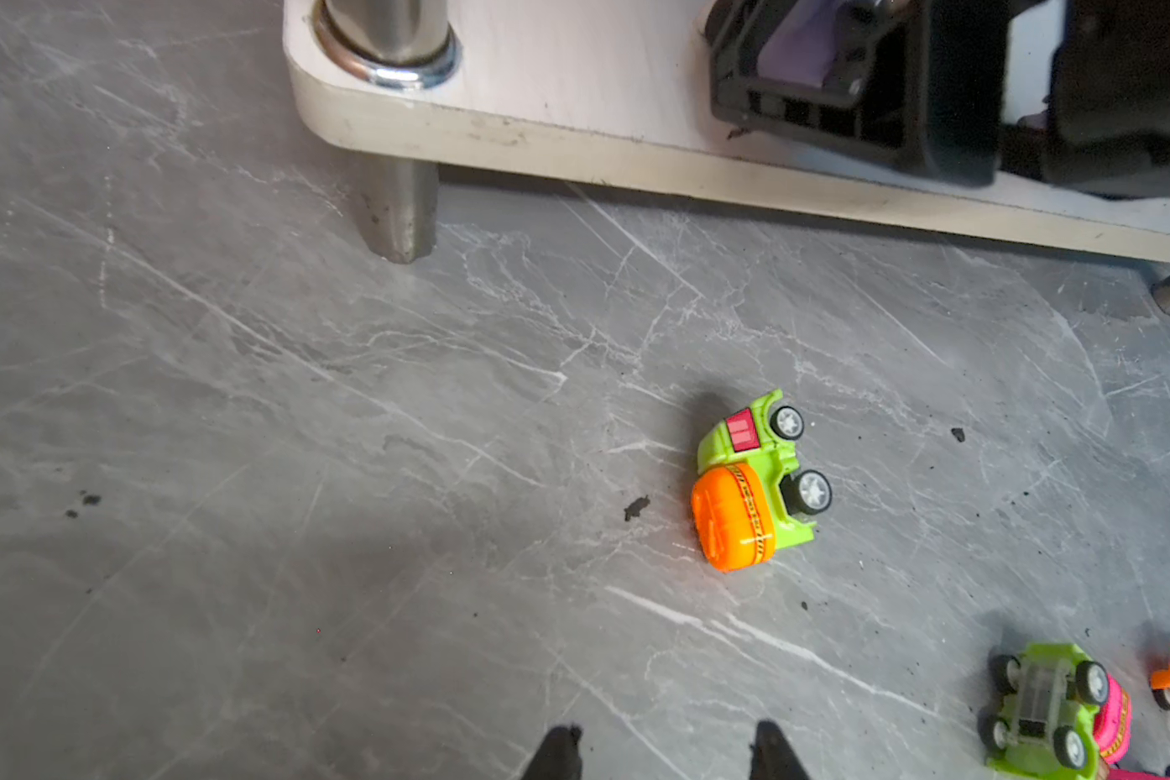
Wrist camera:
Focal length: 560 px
**Question:** What width must the gripper clear to close on the green-and-orange mixer car at (x=754, y=487)? Give it in inches.
**Answer:** 1.4 in

**Question:** Distance of the green-and-orange mixer car at (x=754, y=487) from the lens? Give it in inches.
**Answer:** 6.7 in

